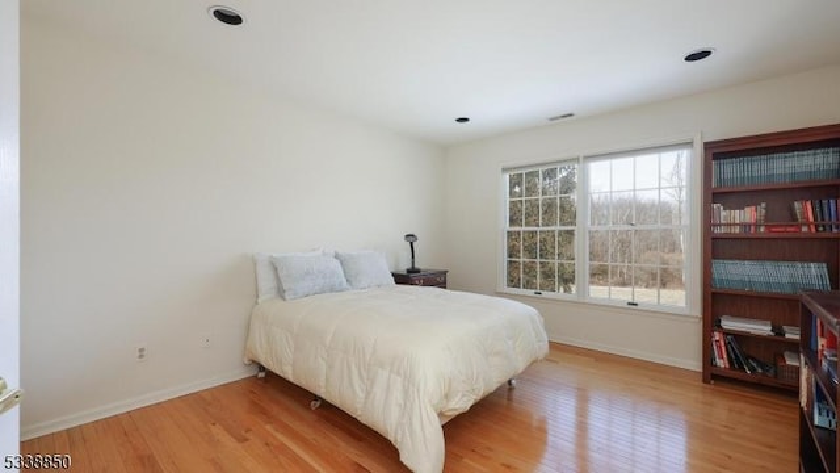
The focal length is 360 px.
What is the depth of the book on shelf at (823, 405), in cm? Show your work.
Endpoints: (818, 384), (822, 428)
True span ≈ 18.7 cm
Apparent span = sqrt((822 - 818)^2 + (428 - 384)^2) = 44 px
Depth = focal length * true span / apparent span = 360 * 18.7 / 44 = 153.0 cm
